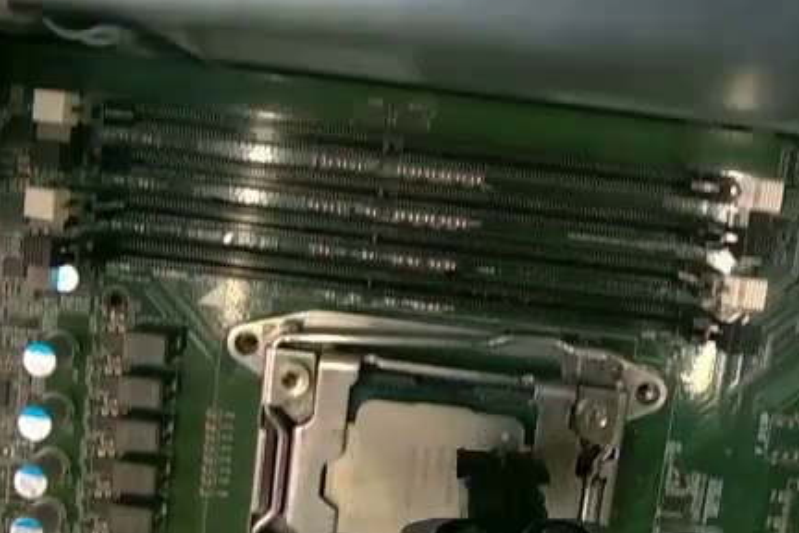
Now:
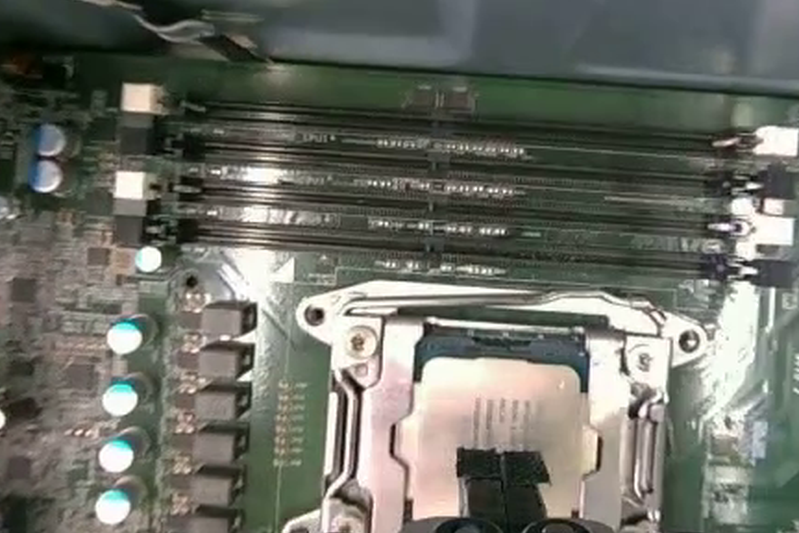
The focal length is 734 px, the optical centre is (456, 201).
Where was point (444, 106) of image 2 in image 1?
[397, 125]
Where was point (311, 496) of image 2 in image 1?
[237, 530]
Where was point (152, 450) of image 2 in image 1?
[72, 472]
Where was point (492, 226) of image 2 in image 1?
[443, 260]
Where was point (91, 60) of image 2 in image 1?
[8, 50]
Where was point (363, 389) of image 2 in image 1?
[295, 425]
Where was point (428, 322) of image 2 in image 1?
[366, 361]
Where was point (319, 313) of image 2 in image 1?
[251, 341]
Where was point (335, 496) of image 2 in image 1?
out of view
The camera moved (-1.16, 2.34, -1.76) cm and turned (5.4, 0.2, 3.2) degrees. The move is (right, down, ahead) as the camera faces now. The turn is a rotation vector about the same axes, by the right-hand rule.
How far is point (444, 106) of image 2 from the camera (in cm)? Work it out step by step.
In image 1: (397, 125)
Lens distortion: small
Corrected for the turn = (397, 125) rotated by (-5.4, -0.2, -3.2) degrees = (393, 198)
Disparity in y = 198 − 106 = 92 px
Pixels from centre = 198 − 201 = -3 px
Depth = (focal length × move down − pixels from centre × move ahead) ÷ disparity = (734 × 2.34 − (-3) × (-1.76)) ÷ 92 = (1717.56 − 5.28) ÷ 92 = 1712.28 ÷ 92 = 18.6 cm
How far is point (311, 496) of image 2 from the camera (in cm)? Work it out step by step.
In image 1: (237, 530)
Lens distortion: small
Corrected for the turn = (237, 530) rotated by (-5.4, -0.2, -3.2) degrees = (245, 630)
Disparity in y = 630 − 496 = 134 px
Pixels from centre = 630 − 201 = 429 px
Depth = (focal length × move down − pixels from centre × move ahead) ÷ disparity = (734 × 2.34 − 429 × (-1.76)) ÷ 134 = (1717.56 − (-755.04)) ÷ 134 = 2472.6 ÷ 134 = 18.5 cm
